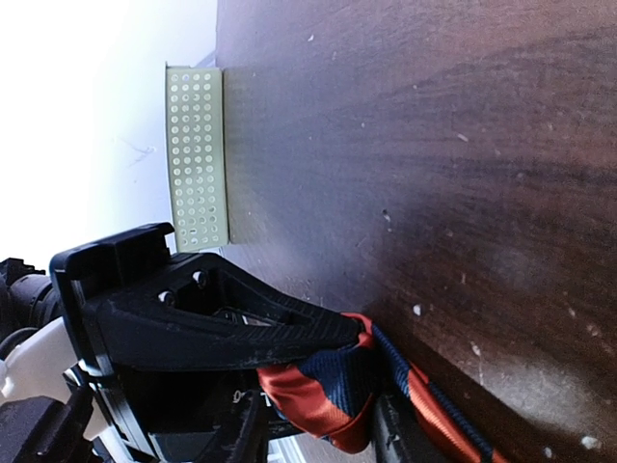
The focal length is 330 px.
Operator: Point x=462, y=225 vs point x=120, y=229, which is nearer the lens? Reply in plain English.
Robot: Between point x=462, y=225 and point x=120, y=229, the lens is nearest to point x=462, y=225.
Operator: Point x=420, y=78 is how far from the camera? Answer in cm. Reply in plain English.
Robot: Point x=420, y=78 has a depth from the camera of 7.0 centimeters.
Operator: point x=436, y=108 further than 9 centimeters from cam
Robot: no
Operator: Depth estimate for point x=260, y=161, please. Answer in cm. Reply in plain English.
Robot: The range from the camera to point x=260, y=161 is 23.6 centimeters.
